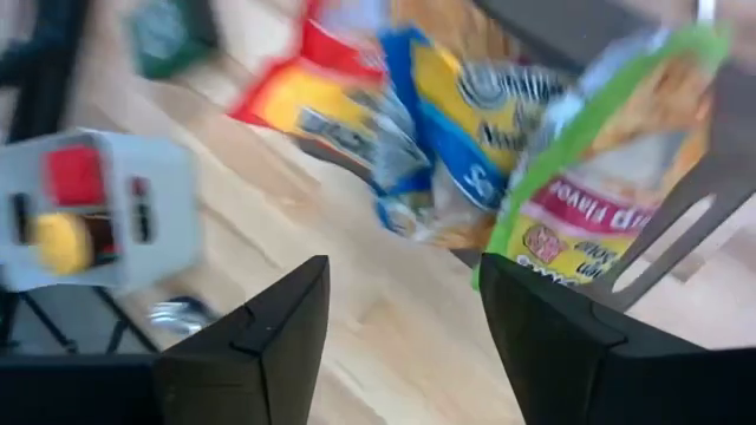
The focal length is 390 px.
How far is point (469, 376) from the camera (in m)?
0.28
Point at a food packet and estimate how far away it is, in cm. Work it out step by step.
Pixel: (618, 142)
Edge pixels: (554, 101), (667, 192)
Size in the image = √((667 − 554)² + (192 − 101)²) = 145 px
Physical size ≈ 5.2 cm
Depth = focal length × physical size ÷ size in the image = 390 × 5.2 ÷ 145 = 14.0 cm
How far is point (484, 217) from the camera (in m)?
0.17
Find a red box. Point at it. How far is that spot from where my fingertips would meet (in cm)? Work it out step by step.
Where the fingertips would meet: at (412, 275), depth ≈ 10.9 cm
Red box: at (75, 171), depth ≈ 30.6 cm
Ahead = object depth − fingertip depth = 30.6 − 10.9 = 19.7 cm
Right of the fingertips ≈ -25.3 cm
Down from the fingertips ≈ -4.9 cm
Distance = √(ahead² + right² + down²) = √(19.7² + (-25.3)² + (-4.9)²) = 32.4 cm
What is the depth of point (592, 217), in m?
0.14
